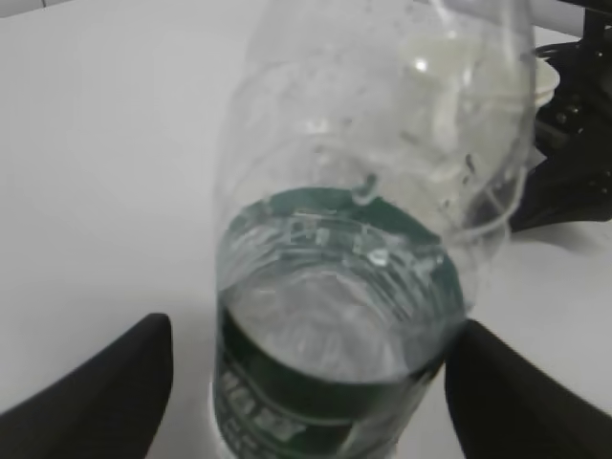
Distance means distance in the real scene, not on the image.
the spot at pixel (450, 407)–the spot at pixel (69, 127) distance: 23.0 centimeters
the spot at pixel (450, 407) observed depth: 10.7 centimeters
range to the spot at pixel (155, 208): 21.9 centimeters
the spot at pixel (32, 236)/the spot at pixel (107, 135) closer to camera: the spot at pixel (32, 236)
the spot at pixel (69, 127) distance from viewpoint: 24.8 centimeters
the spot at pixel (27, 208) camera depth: 20.0 centimeters
